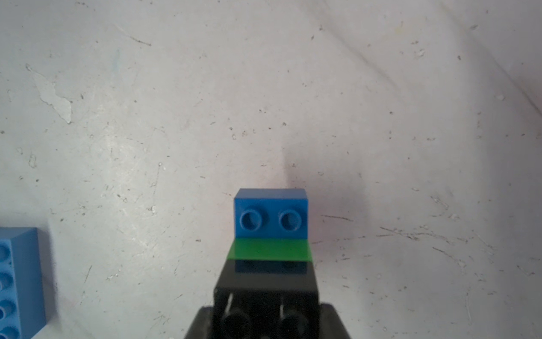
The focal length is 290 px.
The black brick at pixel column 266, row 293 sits 8.6 centimeters from the camera.
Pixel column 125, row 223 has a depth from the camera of 18.1 centimeters.
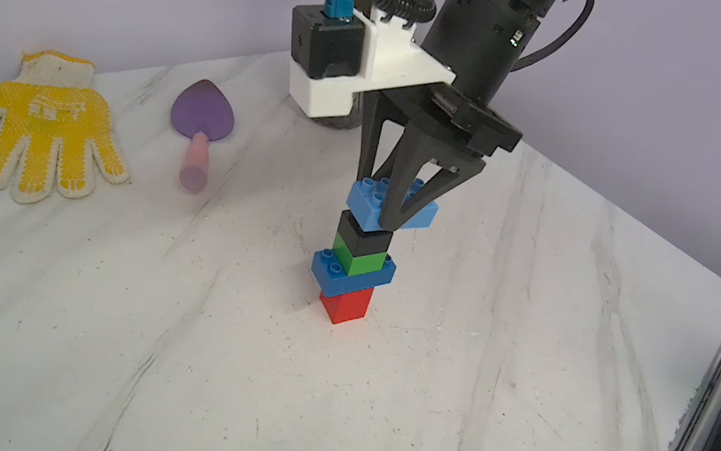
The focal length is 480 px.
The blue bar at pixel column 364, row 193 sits 35.4 centimeters from the camera.
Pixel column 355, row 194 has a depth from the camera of 35.9 centimeters.
